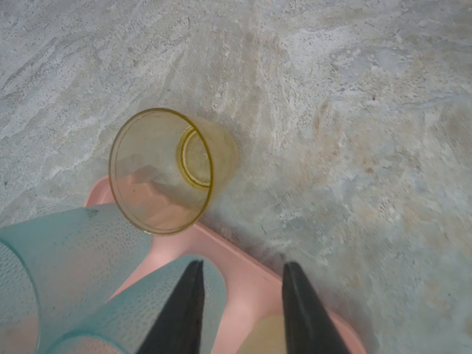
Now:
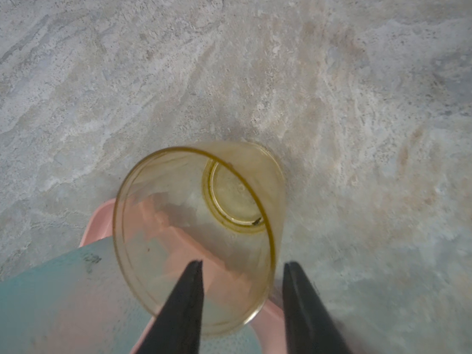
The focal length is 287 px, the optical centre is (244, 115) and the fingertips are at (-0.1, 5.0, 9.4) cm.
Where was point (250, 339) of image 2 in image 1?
[216, 275]
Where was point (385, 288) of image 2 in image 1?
[311, 222]
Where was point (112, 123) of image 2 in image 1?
[106, 118]
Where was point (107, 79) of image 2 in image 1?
[102, 83]
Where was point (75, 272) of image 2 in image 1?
[79, 216]
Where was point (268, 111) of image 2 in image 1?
[223, 98]
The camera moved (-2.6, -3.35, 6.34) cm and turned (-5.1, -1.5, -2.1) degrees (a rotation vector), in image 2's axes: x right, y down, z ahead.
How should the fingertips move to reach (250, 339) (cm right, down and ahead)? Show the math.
Match in image 1: (216, 275)
Lens distortion: small
Corrected for the turn = (216, 275) rotated by (5.1, 1.5, 2.1) degrees = (220, 242)
Parallax in y = 242 − 339 = -97 px
Pixels from centre = 242 − 115 = 127 px
Depth = (focal length × move down − pixels from centre × move ahead) / parallax = (287 × (-3.35) − 127 × 6.34) / (-97) = (-961.45 − 805.18) / (-97) = -1766.63 / (-97) = 18.2 cm
Right of the camera ≈ 0.5 cm
Down from the camera ≈ 13.4 cm
Offset = (right, down, depth) − fingertips = (0.5, 13.4, 18.2) − (-0.1, 5.0, 9.4) = (0.6, 8.4, 8.8) cm
Would the fingertips close on that exact spot? no
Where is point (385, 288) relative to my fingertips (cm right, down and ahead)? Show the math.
Match in image 1: (311, 222)
Lens distortion: small
Corrected for the turn = (311, 222) rotated by (5.1, 1.5, 2.1) degrees = (313, 197)
Parallax in y = 197 − 288 = -91 px
Pixels from centre = 197 − 115 = 82 px
Depth = (focal length × move down − pixels from centre × move ahead) / parallax = (287 × (-3.35) − 82 × 6.34) / (-91) = (-961.45 − 519.88) / (-91) = -1481.33 / (-91) = 16.3 cm
Right of the camera ≈ 8.1 cm
Down from the camera ≈ 9.3 cm
Offset = (right, down, depth) − fingertips = (8.1, 9.3, 16.3) − (-0.1, 5.0, 9.4) = (8.2, 4.3, 6.9) cm
Would the fingertips close on that exact spot? no
